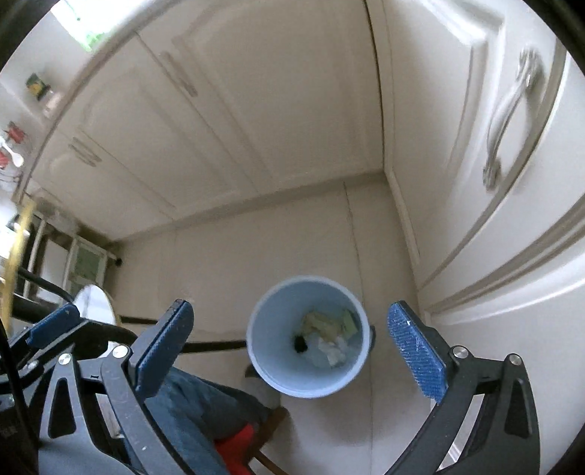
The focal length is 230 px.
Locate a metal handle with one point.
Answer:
[502, 116]

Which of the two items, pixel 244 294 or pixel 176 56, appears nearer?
pixel 176 56

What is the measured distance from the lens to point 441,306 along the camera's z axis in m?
0.43

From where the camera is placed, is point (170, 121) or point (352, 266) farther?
point (352, 266)

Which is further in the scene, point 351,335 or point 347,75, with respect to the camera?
point 351,335

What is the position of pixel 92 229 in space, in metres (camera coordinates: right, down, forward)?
(-1.119, -0.045, 0.945)

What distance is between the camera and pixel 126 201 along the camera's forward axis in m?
0.80

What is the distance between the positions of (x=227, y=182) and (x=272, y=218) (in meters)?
0.23

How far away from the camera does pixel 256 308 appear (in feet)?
1.57

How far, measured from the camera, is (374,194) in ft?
2.69

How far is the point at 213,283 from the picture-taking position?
89.0 centimetres

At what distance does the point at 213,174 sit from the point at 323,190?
40.7 cm

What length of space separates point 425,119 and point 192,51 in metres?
0.48

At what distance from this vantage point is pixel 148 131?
0.52m

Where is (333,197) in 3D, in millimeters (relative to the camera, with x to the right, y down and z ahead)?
(156, -150, 862)

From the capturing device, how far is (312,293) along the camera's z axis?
0.57 meters

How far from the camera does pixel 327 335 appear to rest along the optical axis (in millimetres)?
608

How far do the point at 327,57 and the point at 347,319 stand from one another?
2.127 ft

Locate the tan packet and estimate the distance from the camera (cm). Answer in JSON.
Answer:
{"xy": [319, 321], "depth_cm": 62.4}
